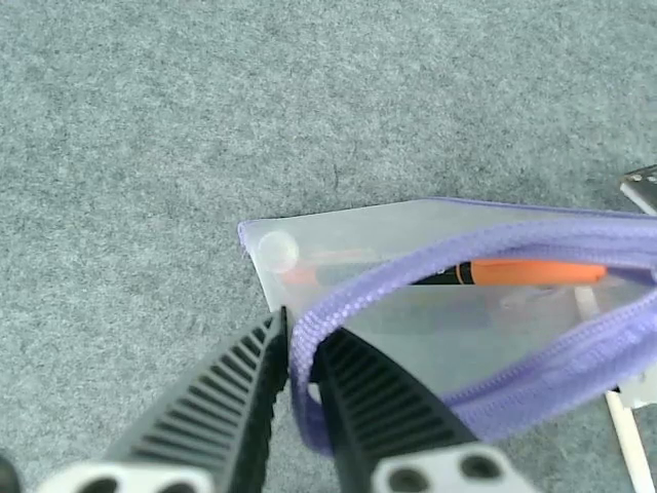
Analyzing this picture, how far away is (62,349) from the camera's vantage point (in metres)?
0.280

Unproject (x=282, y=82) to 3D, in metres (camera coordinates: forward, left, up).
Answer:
(0.320, 0.031, 0.114)

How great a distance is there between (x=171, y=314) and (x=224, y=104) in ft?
0.470

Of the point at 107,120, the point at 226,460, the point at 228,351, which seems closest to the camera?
the point at 226,460

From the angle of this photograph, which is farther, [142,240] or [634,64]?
[634,64]

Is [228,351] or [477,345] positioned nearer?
[228,351]

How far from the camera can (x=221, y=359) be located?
0.352ft

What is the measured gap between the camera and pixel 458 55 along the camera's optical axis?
1.106 feet

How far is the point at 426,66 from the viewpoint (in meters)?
0.333

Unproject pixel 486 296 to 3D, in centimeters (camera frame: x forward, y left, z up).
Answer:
(29.1, -10.0, -3.1)

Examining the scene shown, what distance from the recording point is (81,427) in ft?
0.901

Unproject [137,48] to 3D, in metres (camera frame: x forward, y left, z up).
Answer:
(0.314, 0.128, 0.134)

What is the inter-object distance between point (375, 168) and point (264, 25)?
0.419 ft

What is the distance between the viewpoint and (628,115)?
34.4cm

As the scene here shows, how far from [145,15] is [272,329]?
287 millimetres

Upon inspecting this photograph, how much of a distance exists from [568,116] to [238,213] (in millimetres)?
247

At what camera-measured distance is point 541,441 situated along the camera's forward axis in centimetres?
29.9

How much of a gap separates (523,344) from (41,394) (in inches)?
11.42

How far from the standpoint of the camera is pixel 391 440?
8.4 cm

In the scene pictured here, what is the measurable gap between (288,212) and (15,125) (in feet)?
0.600

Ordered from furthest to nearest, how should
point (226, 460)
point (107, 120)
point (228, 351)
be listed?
point (107, 120)
point (228, 351)
point (226, 460)

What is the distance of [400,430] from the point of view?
0.282ft

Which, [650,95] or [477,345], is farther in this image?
[650,95]
